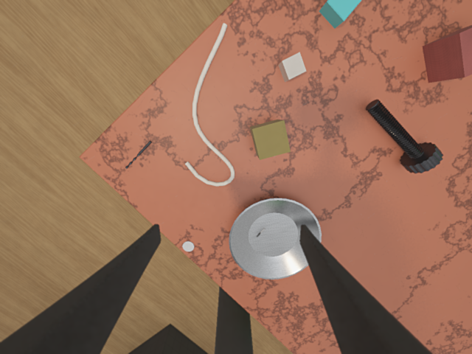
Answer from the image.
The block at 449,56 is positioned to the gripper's right.
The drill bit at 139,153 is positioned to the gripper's left.
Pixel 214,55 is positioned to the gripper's left.
